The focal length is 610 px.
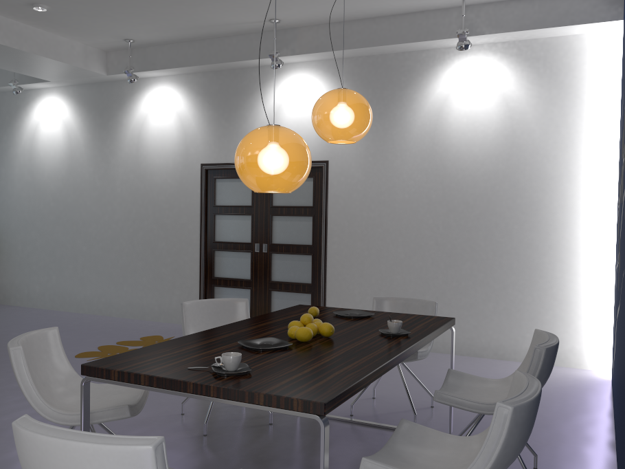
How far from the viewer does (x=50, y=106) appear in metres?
8.80

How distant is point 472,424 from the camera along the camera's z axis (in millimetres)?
3464

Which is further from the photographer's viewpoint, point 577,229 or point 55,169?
point 55,169

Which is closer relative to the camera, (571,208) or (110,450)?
(110,450)

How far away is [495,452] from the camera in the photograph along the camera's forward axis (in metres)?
2.06

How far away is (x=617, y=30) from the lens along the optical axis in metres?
5.65

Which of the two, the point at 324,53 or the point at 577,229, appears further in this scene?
the point at 324,53

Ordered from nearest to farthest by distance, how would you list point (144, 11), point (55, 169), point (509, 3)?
point (509, 3) < point (144, 11) < point (55, 169)

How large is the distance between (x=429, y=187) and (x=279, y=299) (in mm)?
2234

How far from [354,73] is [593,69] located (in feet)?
7.99

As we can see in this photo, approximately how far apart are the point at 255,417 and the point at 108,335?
3.43 metres

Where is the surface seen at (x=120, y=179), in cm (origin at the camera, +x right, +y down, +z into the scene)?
(-260, -74, 827)

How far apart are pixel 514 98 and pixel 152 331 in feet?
16.0

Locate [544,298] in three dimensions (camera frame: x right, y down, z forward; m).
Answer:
(2.29, 0.63, 5.96)

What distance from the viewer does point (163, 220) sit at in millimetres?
7960

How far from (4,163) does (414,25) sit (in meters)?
6.54

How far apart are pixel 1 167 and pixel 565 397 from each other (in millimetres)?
8377

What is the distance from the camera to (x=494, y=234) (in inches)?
243

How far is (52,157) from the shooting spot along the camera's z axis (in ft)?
28.9

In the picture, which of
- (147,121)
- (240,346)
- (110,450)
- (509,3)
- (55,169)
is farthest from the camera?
(55,169)

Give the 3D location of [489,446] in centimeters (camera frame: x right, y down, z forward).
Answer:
(60, 72, 207)

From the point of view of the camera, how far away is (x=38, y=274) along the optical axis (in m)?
8.97

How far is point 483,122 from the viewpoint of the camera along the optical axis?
619 centimetres
